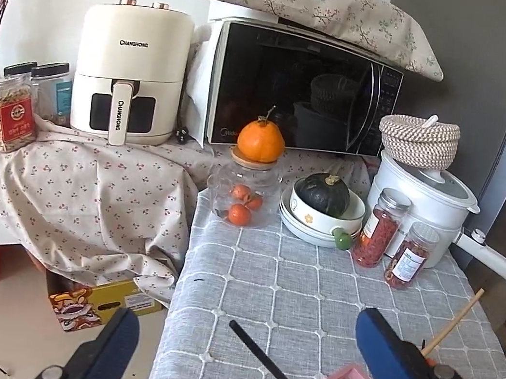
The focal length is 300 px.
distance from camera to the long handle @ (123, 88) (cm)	42.5
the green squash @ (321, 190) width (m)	0.103
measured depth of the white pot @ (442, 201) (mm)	436
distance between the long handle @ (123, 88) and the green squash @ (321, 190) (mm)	392
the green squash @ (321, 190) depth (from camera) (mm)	524
